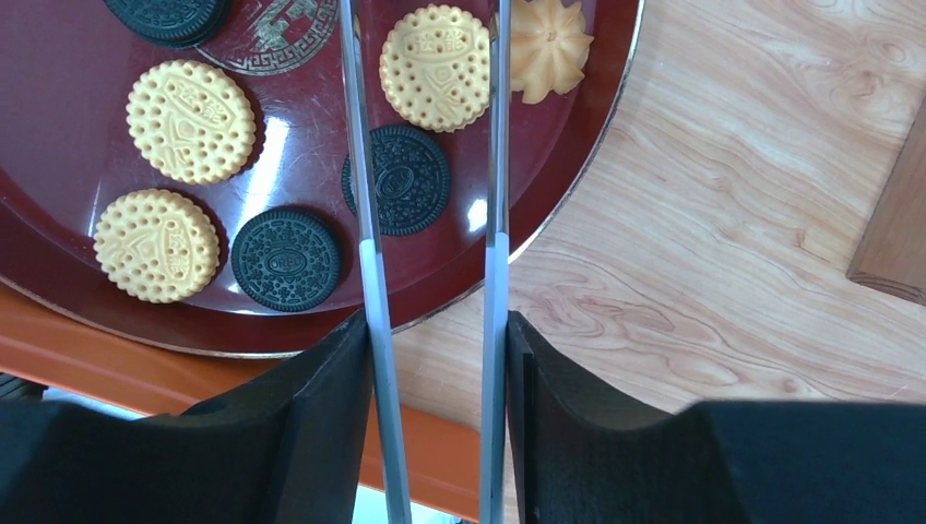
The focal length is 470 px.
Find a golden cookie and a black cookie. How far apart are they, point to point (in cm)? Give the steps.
Golden cookie: at (191, 115), depth ≈ 18.2 cm
Black cookie: at (410, 161), depth ≈ 19.4 cm
Offset in the image plane ≈ 8.6 cm
Depth offset = 19.4 - 18.2 = 1.2 cm
Total distance = sqrt(offset in the image plane^2 + depth offset^2) = sqrt(8.6^2 + 1.2^2) = 8.7 cm
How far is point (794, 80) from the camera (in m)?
0.215
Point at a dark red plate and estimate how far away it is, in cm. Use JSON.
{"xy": [75, 59], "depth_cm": 18.5}
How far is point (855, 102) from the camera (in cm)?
22.0
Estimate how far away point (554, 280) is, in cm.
22.9
